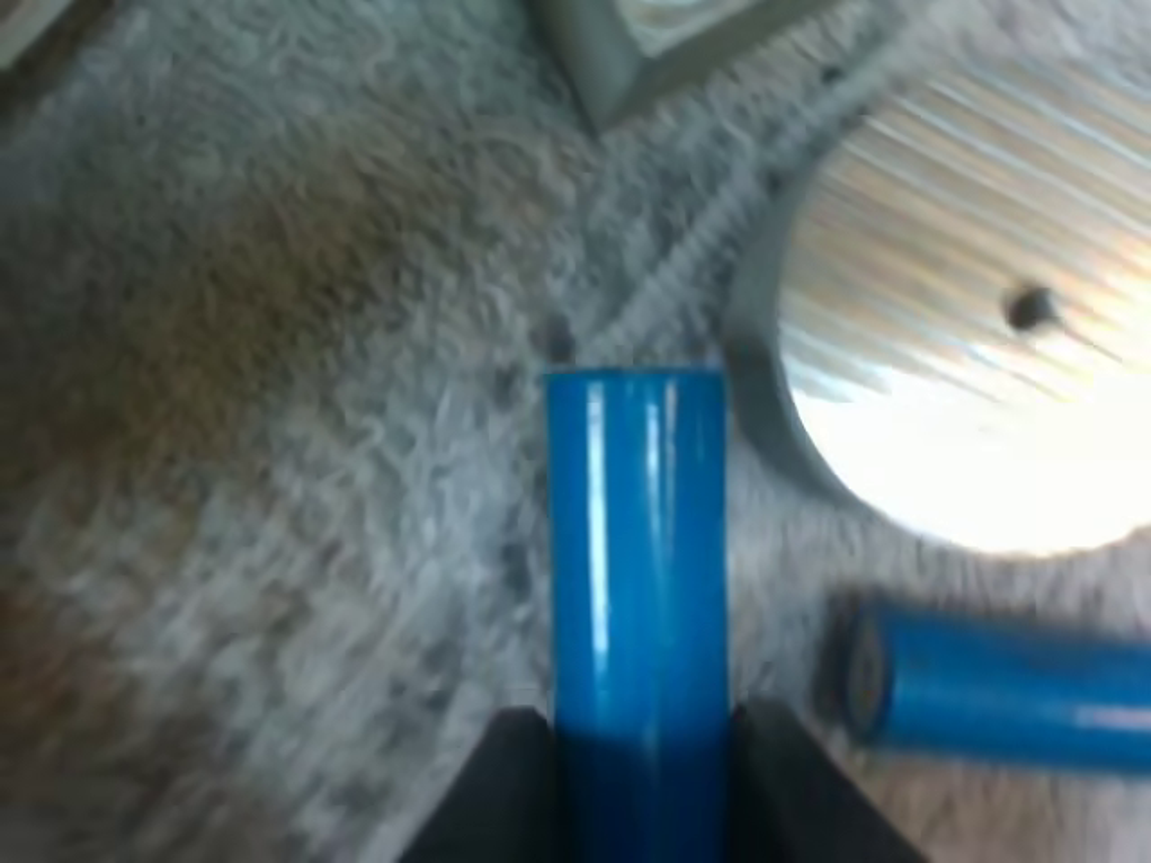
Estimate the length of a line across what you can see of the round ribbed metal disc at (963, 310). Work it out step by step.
Physical size ~ 4.6 cm
Edges: (963, 72), (963, 545)
Size in the image = 545 - 72 = 473 px
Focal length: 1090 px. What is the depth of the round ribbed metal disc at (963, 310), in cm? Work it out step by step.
Distance from the camera = focal length * physical size / size in the image = 1090 * 4.6 / 473 = 10.6 cm
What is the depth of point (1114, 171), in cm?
10.9
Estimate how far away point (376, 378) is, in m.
0.116
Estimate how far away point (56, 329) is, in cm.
11.2
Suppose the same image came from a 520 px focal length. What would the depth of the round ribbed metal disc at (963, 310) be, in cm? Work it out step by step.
Distance from the camera = focal length * physical size / size in the image = 520 * 4.6 / 473 = 5.1 cm
